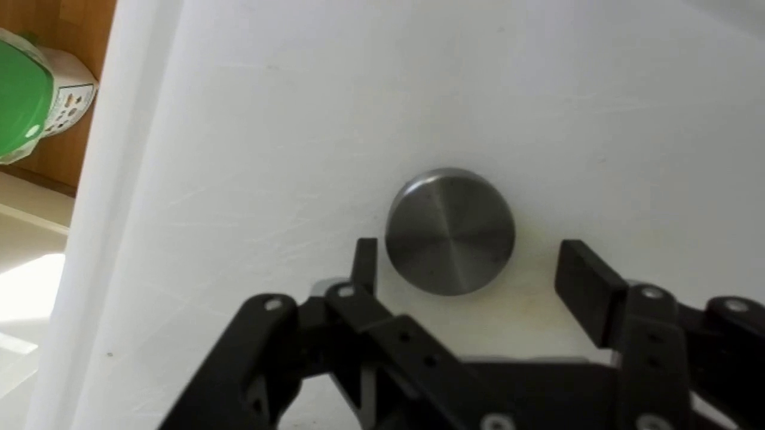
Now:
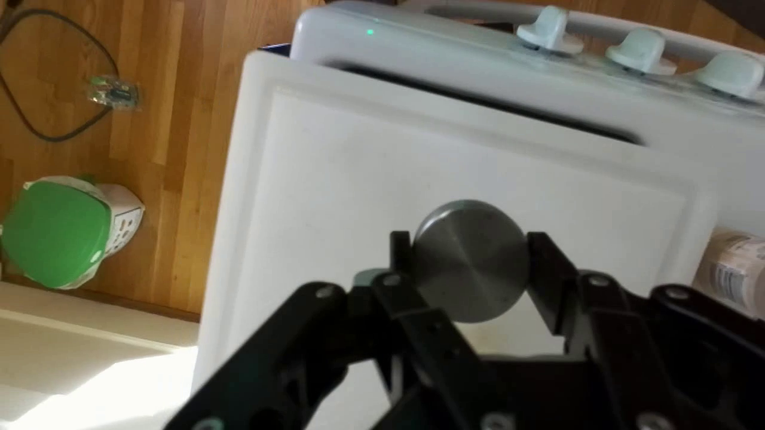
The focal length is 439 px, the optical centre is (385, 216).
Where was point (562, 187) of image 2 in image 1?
[727, 75]
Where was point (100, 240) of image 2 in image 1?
[37, 113]
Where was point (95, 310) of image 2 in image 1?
[33, 193]
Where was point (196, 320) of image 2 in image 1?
hidden
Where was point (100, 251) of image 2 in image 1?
[38, 126]
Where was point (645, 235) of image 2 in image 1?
out of view
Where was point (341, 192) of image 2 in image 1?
[342, 20]
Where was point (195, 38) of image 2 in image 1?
out of view
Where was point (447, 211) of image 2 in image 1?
moved
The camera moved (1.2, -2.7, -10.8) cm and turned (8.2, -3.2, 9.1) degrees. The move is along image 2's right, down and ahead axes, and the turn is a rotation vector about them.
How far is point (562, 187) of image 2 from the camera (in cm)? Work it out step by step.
In image 1: (727, 75)
Lens distortion: small
With the camera's turn undone = (727, 75) rotated by (-8.2, 3.2, -9.1) degrees = (729, 83)
Shift in x = 729 - 562 = 167 px
Pixels from centre = 729 - 385 = 344 px
Depth = (focal length × move right - pixels from centre × move ahead) / shift = (439 × 1.2 - 344 × (-10.8)) / 167 = (526.8 - (-3715.2)) / 167 = 4242 / 167 = 25.4 cm
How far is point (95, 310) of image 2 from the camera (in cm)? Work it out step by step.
In image 1: (33, 193)
Lens distortion: small
With the camera's turn undone = (33, 193) rotated by (-8.2, 3.2, -9.1) degrees = (73, 308)
Shift in x = 73 - 95 = -22 px
Pixels from centre = 73 - 385 = -312 px
Depth = (focal length × move right - pixels from centre × move ahead) / shift = (439 × 1.2 - (-312) × (-10.8)) / (-22) = (526.8 - 3369.6) / (-22) = -2842.8 / (-22) = 129.2 cm
